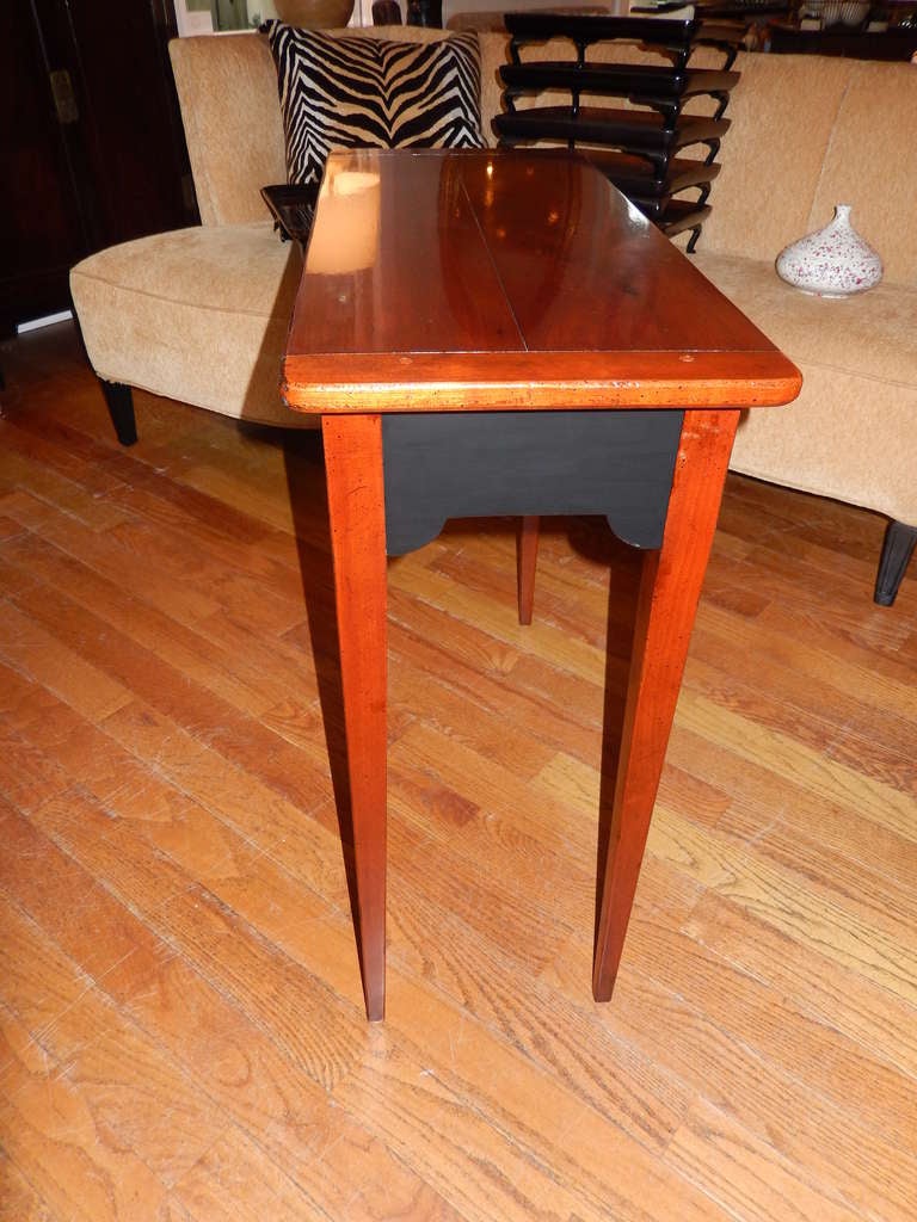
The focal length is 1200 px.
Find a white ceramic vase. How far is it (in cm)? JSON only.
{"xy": [830, 260], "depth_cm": 219.4}
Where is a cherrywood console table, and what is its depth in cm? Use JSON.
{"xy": [522, 425], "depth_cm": 123.0}
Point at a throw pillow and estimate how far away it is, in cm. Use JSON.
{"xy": [371, 94], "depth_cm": 247.3}
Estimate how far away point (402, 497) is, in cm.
124.9
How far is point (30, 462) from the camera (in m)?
2.615
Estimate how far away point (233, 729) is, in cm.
192.4
